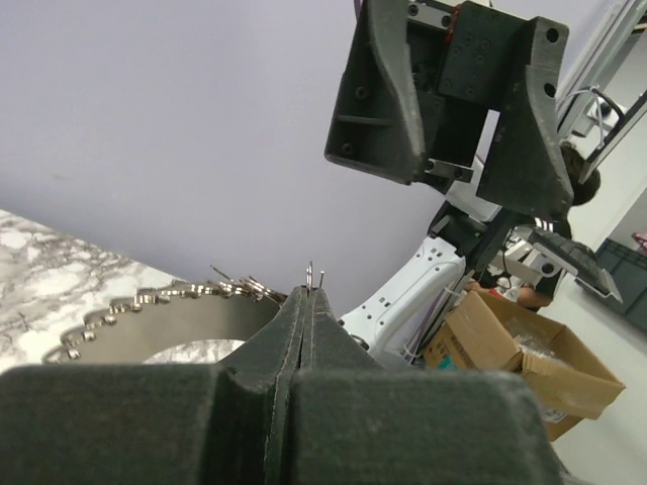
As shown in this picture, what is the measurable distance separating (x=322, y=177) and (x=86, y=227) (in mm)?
463

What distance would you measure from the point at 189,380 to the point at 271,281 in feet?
2.61

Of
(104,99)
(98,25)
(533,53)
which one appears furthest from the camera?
(104,99)

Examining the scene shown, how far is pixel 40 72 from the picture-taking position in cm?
64.9

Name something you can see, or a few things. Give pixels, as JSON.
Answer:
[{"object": "coil", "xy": [152, 300]}]

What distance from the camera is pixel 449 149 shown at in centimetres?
24.4

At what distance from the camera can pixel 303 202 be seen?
0.76 m

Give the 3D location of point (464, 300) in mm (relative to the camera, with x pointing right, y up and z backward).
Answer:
(279, -108, -798)

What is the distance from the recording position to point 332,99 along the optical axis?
0.69 metres

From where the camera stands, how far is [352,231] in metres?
0.79

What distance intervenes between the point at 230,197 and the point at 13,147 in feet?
1.26

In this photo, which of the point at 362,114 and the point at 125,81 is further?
the point at 125,81

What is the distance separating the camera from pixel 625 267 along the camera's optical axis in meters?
2.34

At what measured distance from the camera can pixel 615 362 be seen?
2265mm

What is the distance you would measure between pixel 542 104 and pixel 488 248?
37.8 cm

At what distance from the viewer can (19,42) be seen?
2.073 ft

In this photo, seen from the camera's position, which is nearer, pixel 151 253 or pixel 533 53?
pixel 533 53

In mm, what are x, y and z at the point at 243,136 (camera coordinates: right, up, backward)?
(-149, 198, -708)
